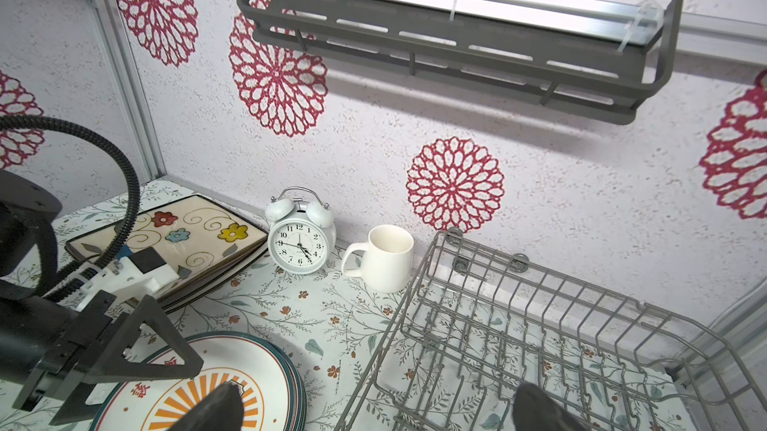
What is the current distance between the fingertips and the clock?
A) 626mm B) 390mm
B
